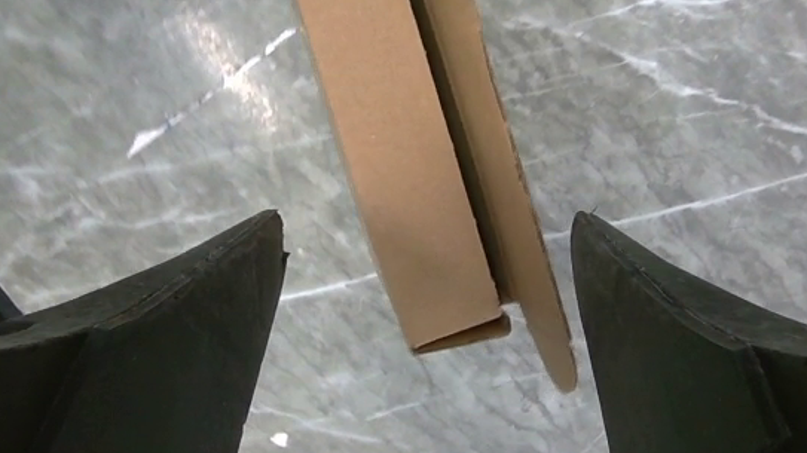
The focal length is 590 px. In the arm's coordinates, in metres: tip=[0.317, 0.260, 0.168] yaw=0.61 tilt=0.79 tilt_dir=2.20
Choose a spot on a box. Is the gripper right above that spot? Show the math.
Box: at (387, 8)
Going straight down, the gripper lands at: (428, 217)
Offset right in the picture: about -0.010 m
Offset up in the picture: about 0.056 m
Picture right, in the arm's axes = (cos(yaw), sin(yaw)) = (cos(0.61), sin(0.61)) = (0.820, 0.573)
Picture up, in the arm's axes = (-sin(yaw), cos(yaw)) = (-0.573, 0.820)
Move = offset right * picture right + offset up * picture up = -0.010 * (0.820, 0.573) + 0.056 * (-0.573, 0.820) = (-0.040, 0.040) m
Goal = tip + move = (0.317, 0.260) + (-0.040, 0.040) = (0.277, 0.300) m
Length of the move = sqrt((-0.040)^2 + 0.040^2) = 0.057 m
Lined up (within 0.02 m)? 0.057 >= 0.02, so no
